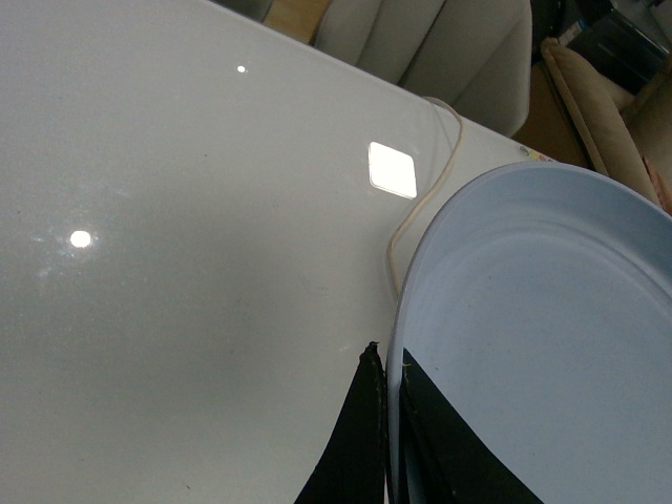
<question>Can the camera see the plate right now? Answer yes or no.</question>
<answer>yes</answer>
